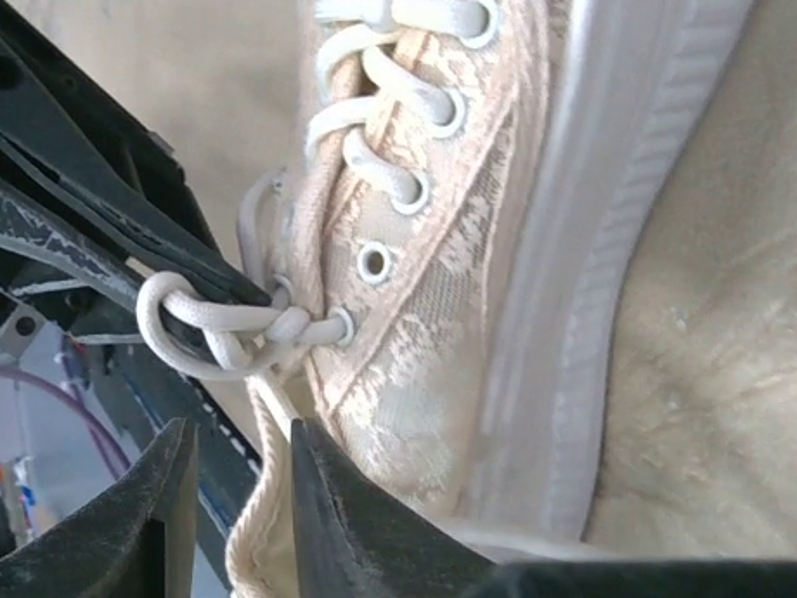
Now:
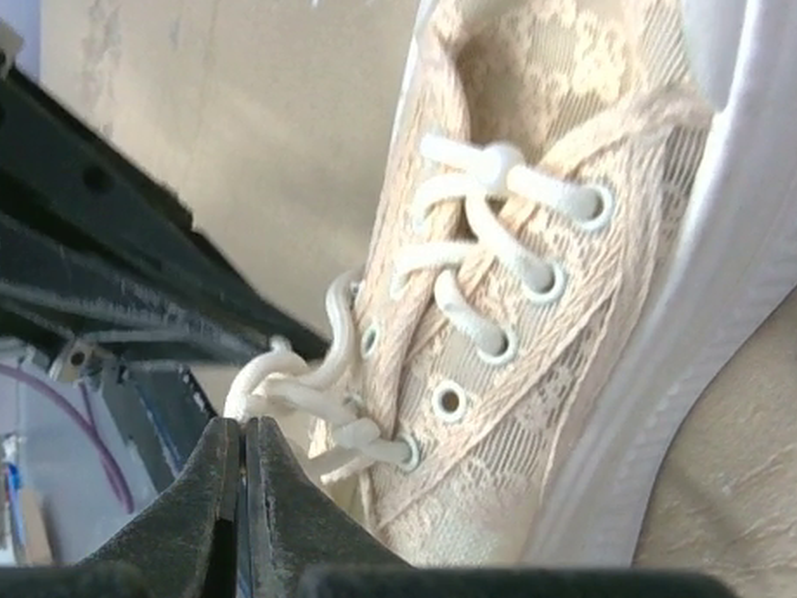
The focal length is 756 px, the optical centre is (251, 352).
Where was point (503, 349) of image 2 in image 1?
[417, 194]
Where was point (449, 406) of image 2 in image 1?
[375, 267]
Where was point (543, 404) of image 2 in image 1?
[465, 242]
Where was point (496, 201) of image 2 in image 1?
[389, 45]
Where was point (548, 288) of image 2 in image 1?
[450, 119]
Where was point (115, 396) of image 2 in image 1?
[104, 388]
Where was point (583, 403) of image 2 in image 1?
[505, 232]
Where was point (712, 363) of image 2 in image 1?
[643, 186]
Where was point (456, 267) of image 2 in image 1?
[362, 124]
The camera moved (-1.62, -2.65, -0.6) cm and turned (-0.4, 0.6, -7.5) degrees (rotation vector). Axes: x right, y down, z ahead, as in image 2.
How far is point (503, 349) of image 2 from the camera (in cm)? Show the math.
In image 1: (417, 194)
Lens distortion: small
With the camera's turn undone = (417, 194) rotated by (0.4, -0.6, 7.5) degrees = (428, 211)
Parallax in y = 211 - 349 = -138 px
Pixels from centre = 211 - 352 = -141 px
Depth = (focal length × move down - pixels from centre × move ahead) / parallax = (756 × (-2.65) - (-141) × (-0.6)) / (-138) = (-2003.4 - 84.6) / (-138) = -2088 / (-138) = 15.1 cm
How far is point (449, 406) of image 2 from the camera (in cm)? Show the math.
In image 1: (375, 267)
Lens distortion: small
With the camera's turn undone = (375, 267) rotated by (0.4, -0.6, 7.5) degrees = (377, 278)
Parallax in y = 278 - 406 = -128 px
Pixels from centre = 278 - 352 = -74 px
Depth = (focal length × move down - pixels from centre × move ahead) / parallax = (756 × (-2.65) - (-74) × (-0.6)) / (-128) = (-2003.4 - 44.4) / (-128) = -2047.8 / (-128) = 16.0 cm
